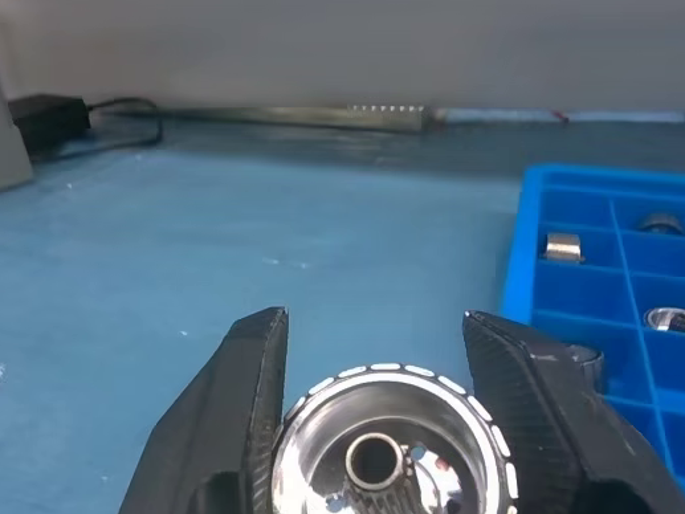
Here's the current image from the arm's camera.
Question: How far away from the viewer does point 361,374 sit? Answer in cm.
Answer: 8.7

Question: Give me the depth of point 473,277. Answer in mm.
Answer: 363

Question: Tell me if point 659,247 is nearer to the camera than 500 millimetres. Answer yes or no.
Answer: yes

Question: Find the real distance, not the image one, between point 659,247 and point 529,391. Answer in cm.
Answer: 31.0

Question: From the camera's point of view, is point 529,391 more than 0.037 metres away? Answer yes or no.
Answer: yes

